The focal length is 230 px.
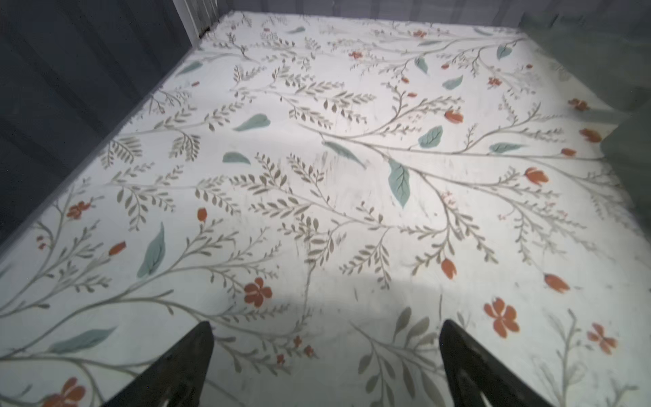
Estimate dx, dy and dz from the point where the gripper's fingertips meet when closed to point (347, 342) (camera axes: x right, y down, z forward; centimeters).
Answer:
(1.1, 1.3, 1.8)

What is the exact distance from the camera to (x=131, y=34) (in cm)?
27.2

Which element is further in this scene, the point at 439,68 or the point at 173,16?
the point at 173,16

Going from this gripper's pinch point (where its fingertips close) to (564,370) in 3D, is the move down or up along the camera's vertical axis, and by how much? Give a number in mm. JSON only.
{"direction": "down", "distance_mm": 21}

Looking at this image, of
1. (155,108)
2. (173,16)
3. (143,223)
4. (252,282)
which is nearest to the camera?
(252,282)

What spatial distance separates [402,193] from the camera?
0.518 feet

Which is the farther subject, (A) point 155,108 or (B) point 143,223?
(A) point 155,108

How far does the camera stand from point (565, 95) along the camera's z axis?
213mm

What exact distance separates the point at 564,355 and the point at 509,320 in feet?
0.081

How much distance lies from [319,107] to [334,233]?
0.119 m

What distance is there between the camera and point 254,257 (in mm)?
135

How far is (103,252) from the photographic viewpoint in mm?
137

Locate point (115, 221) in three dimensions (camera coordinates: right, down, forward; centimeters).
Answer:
(-13.7, 1.1, 14.8)

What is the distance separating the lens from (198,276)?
0.424ft

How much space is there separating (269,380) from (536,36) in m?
0.414

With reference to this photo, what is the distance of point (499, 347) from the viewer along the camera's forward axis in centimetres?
11.0

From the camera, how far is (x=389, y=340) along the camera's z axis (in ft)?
0.369

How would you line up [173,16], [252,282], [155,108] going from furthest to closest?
[173,16] > [155,108] > [252,282]

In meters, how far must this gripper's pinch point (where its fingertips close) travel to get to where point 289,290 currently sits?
0.037

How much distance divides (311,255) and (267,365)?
5.4cm

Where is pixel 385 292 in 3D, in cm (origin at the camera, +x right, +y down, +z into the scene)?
(3.2, 4.5, 12.4)

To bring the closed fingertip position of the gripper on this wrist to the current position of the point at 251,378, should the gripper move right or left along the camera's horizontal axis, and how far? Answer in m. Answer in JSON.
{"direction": "left", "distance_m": 0.034}

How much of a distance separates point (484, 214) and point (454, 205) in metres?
0.019

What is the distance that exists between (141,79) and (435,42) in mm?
366

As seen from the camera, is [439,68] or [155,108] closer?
[155,108]

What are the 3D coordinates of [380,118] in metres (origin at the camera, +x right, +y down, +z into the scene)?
(0.048, -0.069, 0.199)

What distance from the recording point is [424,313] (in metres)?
0.118
